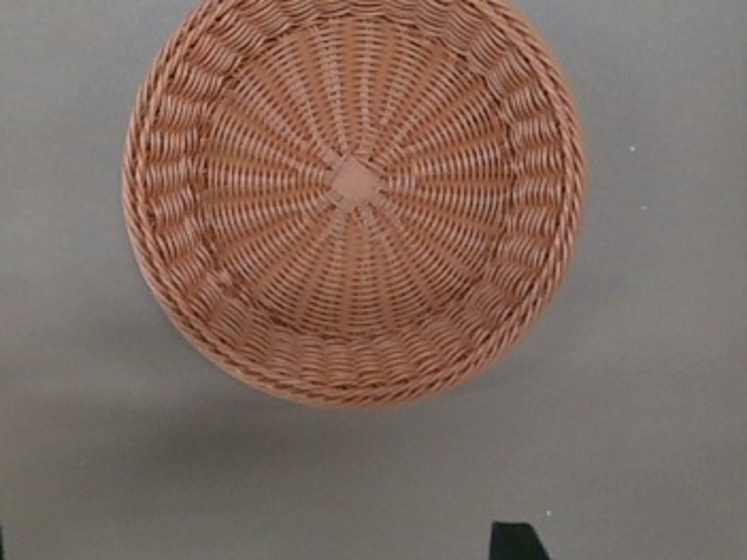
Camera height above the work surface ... 58 centimetres.
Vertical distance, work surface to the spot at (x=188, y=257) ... 3 centimetres.
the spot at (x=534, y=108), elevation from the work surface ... 4 centimetres.
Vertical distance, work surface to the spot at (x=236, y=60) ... 2 centimetres.
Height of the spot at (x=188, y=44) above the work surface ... 6 centimetres.
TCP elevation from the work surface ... 43 centimetres.
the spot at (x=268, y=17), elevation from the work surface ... 3 centimetres.
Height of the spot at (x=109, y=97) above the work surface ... 0 centimetres.
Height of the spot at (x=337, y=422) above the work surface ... 0 centimetres.
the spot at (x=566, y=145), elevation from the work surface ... 6 centimetres.
